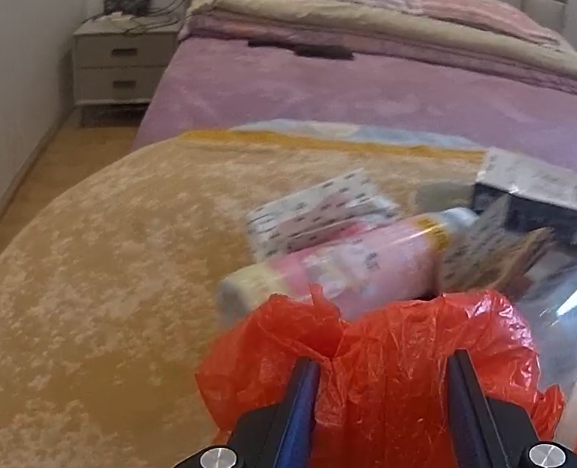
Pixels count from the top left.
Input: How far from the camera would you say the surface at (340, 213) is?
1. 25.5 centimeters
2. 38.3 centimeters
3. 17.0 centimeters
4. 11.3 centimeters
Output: 1
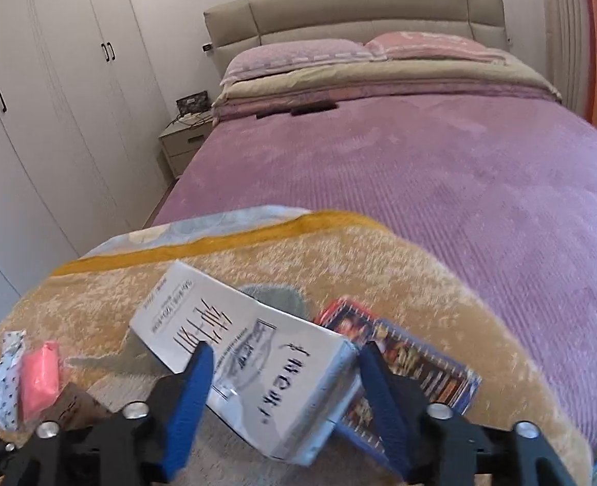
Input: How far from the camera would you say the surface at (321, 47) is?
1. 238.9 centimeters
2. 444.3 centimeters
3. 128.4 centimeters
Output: 3
